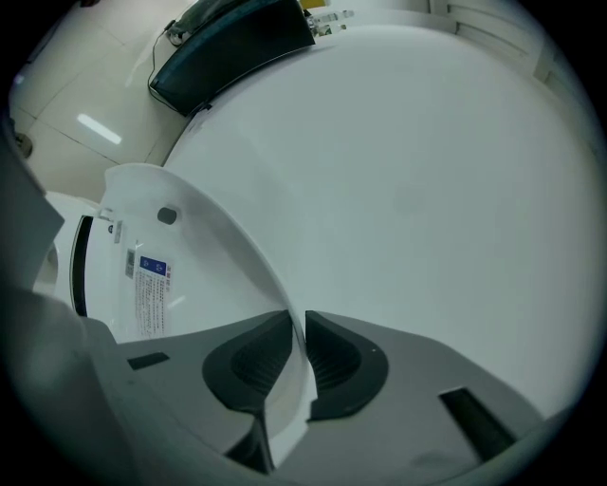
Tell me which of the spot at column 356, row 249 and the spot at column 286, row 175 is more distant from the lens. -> The spot at column 286, row 175.
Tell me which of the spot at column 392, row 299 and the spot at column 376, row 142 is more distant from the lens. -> The spot at column 376, row 142.
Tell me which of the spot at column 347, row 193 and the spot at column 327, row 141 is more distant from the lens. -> The spot at column 327, row 141.
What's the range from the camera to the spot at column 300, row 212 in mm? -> 198 millimetres.
